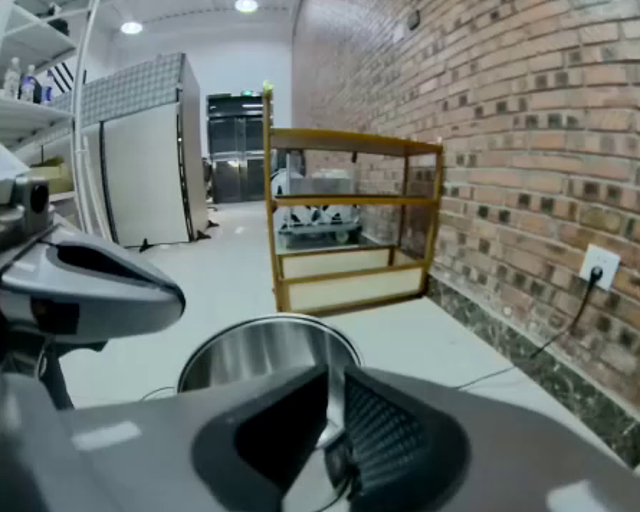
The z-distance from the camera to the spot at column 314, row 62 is 102.0 inches.
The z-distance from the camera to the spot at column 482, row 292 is 26.2 inches.
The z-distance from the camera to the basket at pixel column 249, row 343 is 13.7 inches.
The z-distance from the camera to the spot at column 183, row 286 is 43.9 inches.
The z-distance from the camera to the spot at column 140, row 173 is 65.7 inches.
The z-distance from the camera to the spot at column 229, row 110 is 182.0 inches.
